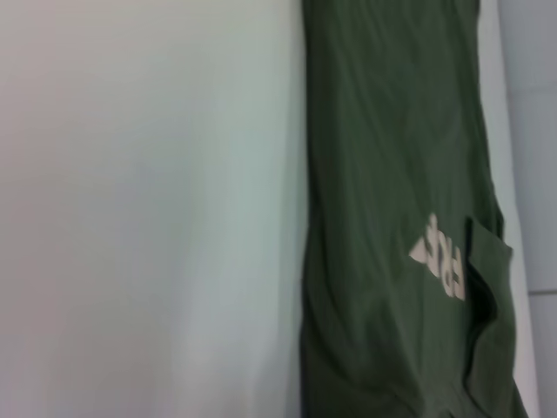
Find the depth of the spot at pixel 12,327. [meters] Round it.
0.11
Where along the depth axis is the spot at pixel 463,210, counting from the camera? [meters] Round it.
0.49
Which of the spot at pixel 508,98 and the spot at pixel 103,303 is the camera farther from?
spot at pixel 508,98
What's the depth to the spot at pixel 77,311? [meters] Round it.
0.12
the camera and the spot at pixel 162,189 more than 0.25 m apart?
Nope.
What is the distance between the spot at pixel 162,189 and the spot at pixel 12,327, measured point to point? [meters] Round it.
0.06
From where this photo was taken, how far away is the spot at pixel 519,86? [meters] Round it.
1.01
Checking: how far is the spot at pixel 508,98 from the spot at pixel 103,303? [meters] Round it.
1.03
